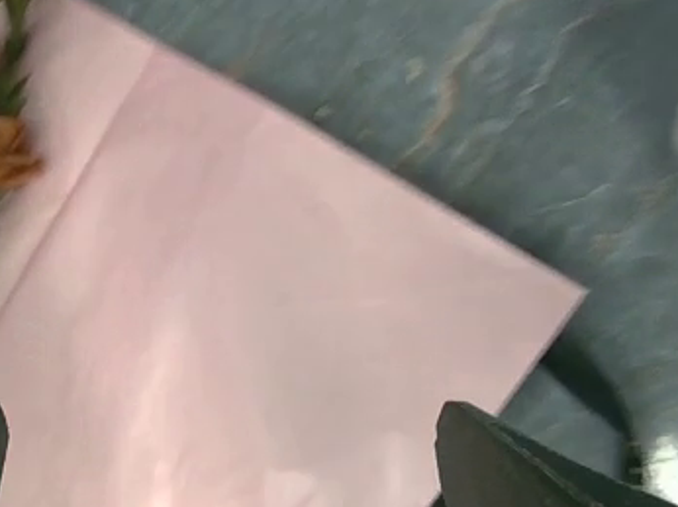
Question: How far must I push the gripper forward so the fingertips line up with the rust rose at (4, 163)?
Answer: 269 millimeters

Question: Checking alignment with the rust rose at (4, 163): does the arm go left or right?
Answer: Left

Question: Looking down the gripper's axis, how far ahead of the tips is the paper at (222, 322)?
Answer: 159 millimeters

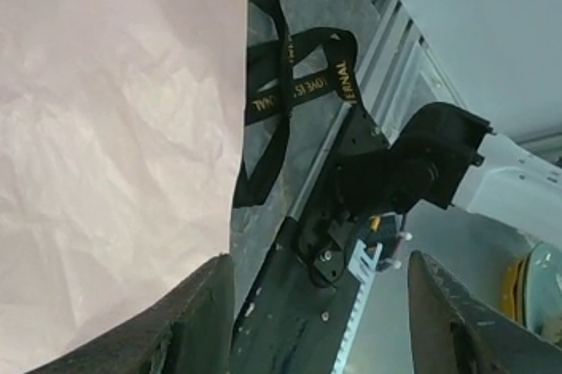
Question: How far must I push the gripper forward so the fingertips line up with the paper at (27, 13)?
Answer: 250 millimeters

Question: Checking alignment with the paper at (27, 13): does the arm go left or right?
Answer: Left

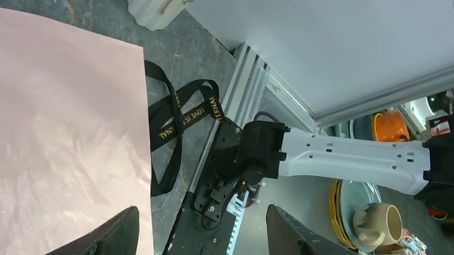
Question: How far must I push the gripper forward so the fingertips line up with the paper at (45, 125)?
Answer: 219 millimeters

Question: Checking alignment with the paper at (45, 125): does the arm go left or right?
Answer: Left

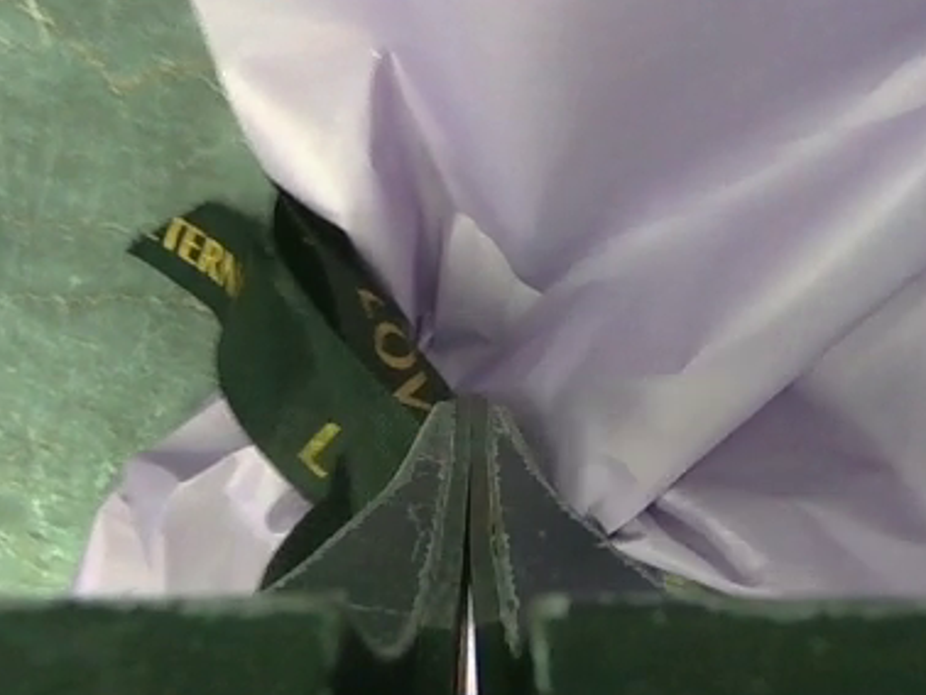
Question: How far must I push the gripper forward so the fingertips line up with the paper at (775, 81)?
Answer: 39 millimeters

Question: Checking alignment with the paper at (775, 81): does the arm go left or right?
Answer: Right

